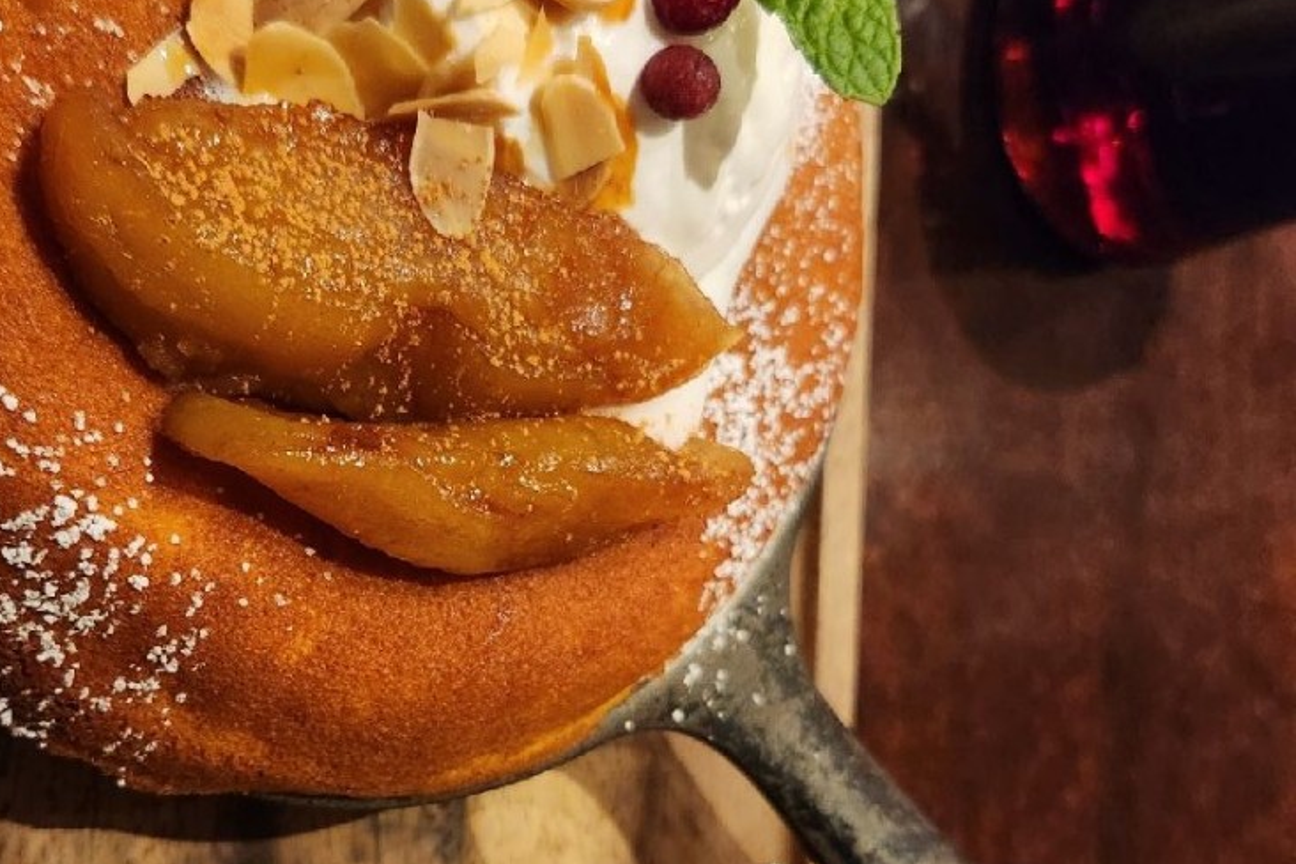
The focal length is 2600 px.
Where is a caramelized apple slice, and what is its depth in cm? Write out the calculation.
Pixel: (354, 270)
Edges: (43, 188), (712, 356)
Span in the image = √((712 - 43)² + (356 - 188)²) = 690 px
Actual span ≈ 7.5 cm
Distance from the camera = focal length · actual span / span in the image = 2600 · 7.5 / 690 = 28.3 cm
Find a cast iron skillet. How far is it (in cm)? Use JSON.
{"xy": [870, 841], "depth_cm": 35.4}
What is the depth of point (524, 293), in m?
0.290
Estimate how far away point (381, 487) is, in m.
0.284
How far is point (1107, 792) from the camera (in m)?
0.436
